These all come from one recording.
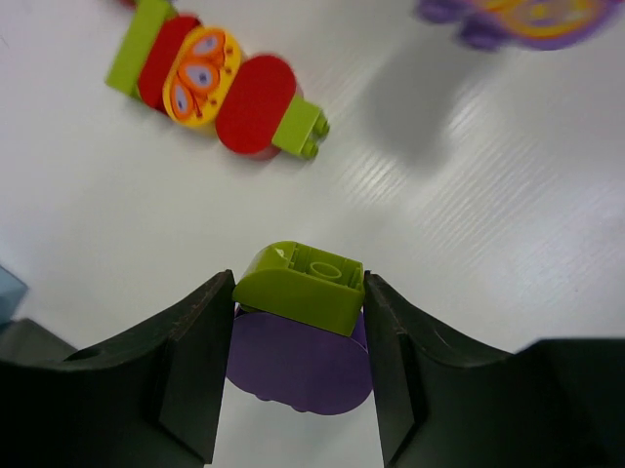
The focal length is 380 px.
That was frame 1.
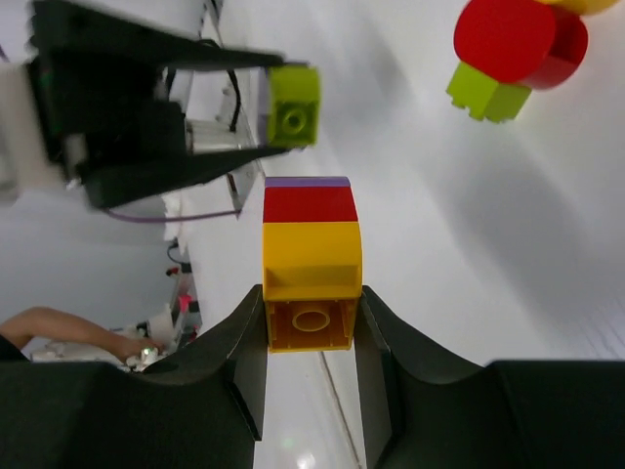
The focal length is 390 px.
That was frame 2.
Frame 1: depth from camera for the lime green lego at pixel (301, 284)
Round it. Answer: Approx. 14cm.
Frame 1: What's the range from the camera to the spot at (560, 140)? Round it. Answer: Approx. 24cm.
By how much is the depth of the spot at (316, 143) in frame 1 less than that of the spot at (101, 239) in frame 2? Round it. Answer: 106cm.
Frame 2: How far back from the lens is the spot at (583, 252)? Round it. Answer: Approx. 20cm.
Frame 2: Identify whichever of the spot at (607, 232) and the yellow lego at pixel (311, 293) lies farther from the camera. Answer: The spot at (607, 232).
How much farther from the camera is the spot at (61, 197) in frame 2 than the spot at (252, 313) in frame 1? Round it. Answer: 97cm.
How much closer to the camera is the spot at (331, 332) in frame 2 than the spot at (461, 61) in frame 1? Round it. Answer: 10cm.
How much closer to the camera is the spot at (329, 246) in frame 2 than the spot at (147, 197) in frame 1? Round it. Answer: 15cm.
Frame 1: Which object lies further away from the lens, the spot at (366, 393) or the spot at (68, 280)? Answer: The spot at (68, 280).
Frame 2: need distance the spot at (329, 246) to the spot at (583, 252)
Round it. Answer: Approx. 16cm.
